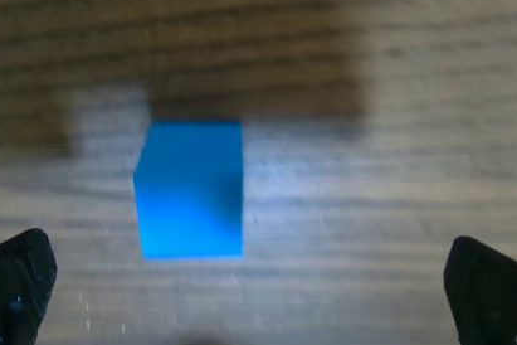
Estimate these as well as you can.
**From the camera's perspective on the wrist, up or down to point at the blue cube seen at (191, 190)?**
Up

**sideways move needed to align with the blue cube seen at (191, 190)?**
0.014 m left

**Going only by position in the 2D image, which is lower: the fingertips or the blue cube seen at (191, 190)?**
The fingertips

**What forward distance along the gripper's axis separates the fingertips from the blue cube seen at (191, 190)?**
Approximately 0.008 m

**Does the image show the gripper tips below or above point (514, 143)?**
Below

